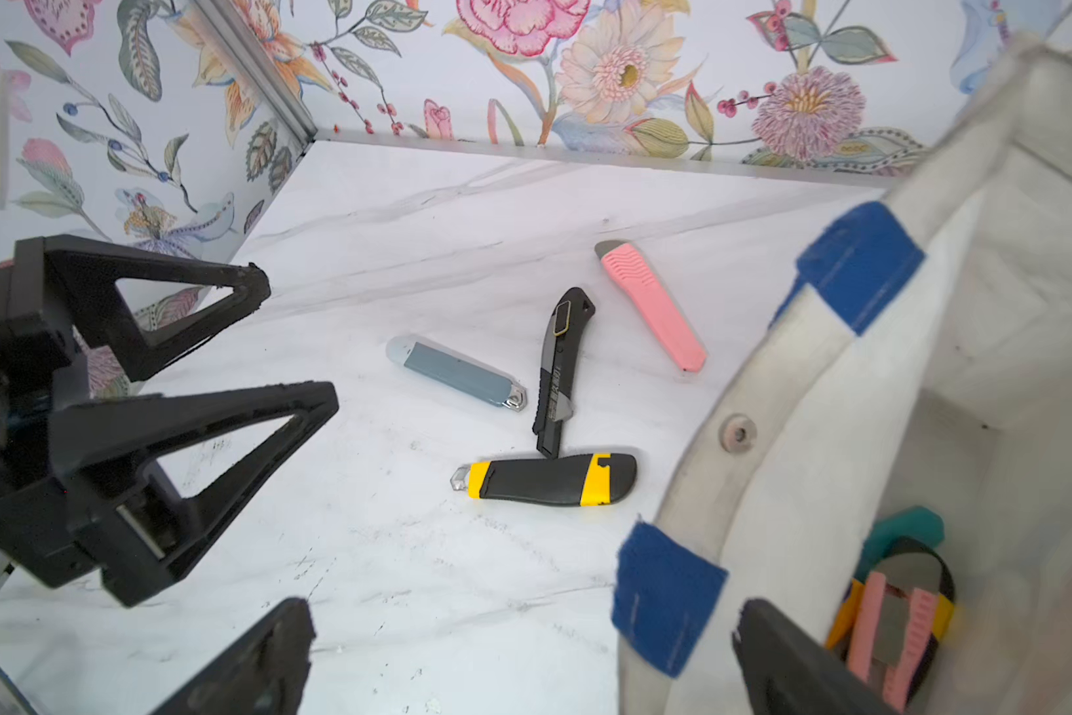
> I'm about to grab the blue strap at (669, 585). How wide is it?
0.034 meters.
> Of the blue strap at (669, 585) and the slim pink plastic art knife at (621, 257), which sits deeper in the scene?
The slim pink plastic art knife.
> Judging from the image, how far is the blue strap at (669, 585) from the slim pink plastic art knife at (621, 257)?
0.342 meters.
